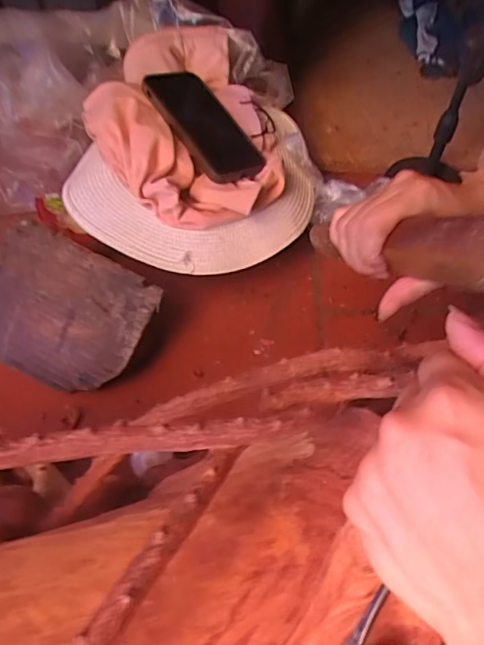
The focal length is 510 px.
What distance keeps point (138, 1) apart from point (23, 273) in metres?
0.375

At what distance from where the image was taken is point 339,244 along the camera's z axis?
365 millimetres

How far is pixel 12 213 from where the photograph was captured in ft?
2.063

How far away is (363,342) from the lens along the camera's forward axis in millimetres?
577

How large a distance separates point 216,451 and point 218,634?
68mm

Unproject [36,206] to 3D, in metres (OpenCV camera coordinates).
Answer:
(-0.250, -0.141, 0.614)

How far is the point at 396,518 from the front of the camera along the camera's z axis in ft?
0.577

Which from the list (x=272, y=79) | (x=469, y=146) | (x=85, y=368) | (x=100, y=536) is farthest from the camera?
(x=469, y=146)

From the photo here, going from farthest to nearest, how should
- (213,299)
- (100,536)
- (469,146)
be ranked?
(469,146), (213,299), (100,536)

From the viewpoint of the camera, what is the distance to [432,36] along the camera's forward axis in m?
0.898

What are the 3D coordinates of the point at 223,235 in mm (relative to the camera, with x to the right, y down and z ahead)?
(-20, -94, 551)

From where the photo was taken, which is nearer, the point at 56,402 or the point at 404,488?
the point at 404,488

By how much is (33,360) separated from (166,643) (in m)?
0.390

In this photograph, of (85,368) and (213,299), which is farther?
(213,299)

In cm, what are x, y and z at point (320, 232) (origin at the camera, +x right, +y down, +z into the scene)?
(6.9, -7.9, 44.5)

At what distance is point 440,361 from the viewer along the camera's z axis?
0.200m

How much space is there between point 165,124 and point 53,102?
0.491ft

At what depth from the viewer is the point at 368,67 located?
0.799 meters

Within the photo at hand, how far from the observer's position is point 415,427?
6.91 inches

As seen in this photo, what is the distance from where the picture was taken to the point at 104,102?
52.8 centimetres

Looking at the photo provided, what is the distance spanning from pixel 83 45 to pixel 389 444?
627 mm

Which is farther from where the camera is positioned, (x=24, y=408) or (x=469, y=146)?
(x=469, y=146)

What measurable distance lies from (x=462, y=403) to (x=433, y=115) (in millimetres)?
734
